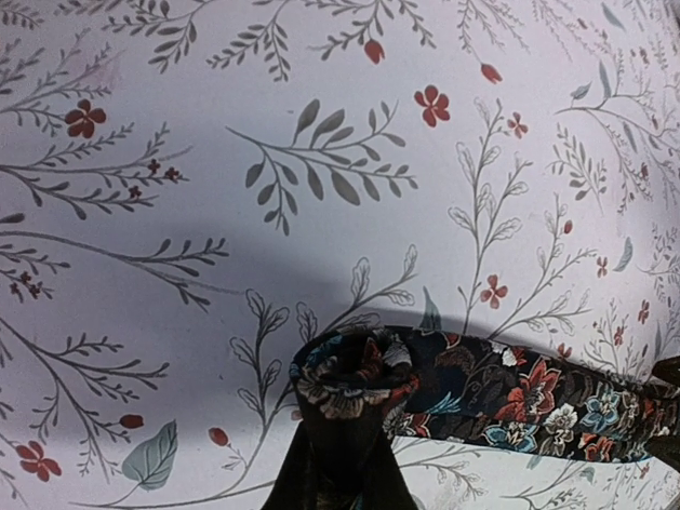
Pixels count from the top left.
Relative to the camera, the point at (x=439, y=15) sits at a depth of 13.5 cm.
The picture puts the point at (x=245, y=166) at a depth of 11.4 cm.
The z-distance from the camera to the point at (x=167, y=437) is 10.7 cm.
